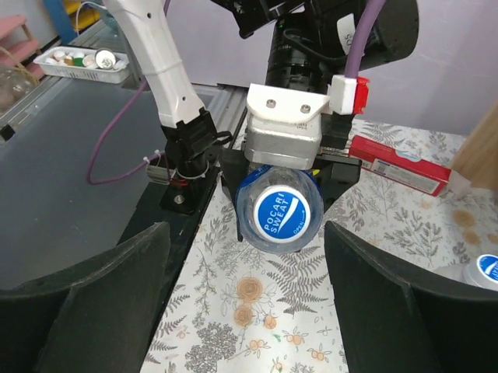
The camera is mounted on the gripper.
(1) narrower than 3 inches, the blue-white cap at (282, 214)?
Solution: yes
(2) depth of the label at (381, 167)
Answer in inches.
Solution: It's roughly 23.6 inches from the lens.
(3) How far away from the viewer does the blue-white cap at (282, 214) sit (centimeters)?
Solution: The depth is 15.4 centimeters.
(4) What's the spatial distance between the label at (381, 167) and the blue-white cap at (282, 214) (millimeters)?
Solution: Roughly 512 millimeters in a straight line.
